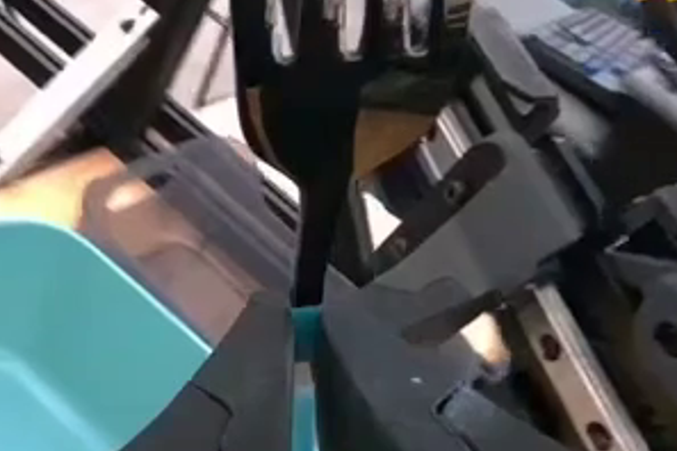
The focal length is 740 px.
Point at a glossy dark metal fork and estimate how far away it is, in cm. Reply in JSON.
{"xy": [345, 89], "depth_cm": 9.7}
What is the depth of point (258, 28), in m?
0.095
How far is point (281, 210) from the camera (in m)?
0.532
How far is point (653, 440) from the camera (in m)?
0.153
